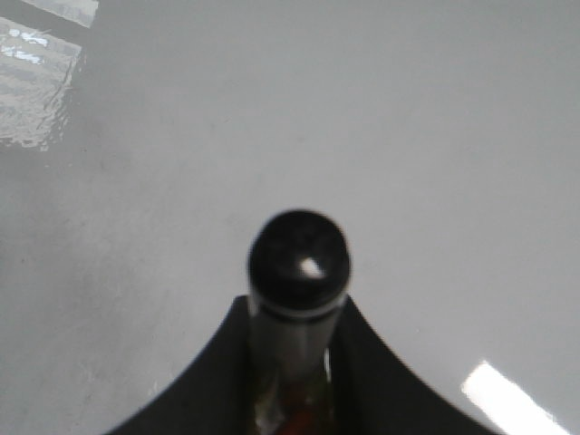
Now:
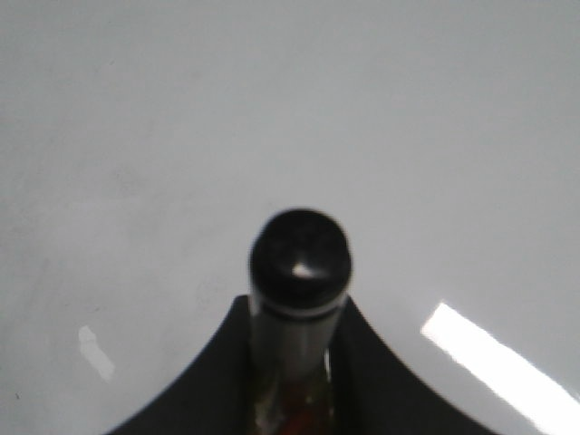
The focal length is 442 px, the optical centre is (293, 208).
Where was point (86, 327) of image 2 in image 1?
hidden
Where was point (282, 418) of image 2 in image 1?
on the gripper
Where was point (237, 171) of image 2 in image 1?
hidden
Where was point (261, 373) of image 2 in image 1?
on the gripper
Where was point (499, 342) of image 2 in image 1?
out of view
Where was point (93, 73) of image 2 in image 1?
[211, 128]
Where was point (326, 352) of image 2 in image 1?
on the gripper
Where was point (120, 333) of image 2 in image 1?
hidden
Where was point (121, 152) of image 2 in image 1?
[234, 201]
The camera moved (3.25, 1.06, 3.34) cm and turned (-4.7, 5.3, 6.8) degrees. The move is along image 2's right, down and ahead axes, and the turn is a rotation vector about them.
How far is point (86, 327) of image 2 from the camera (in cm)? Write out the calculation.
Same point in image 1: hidden, so can't triangulate
Estimated depth ~ 20.9 cm
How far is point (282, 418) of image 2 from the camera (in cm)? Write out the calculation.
Same point in image 1: it moves with the camera, so can't triangulate
Estimated depth ~ 9.0 cm
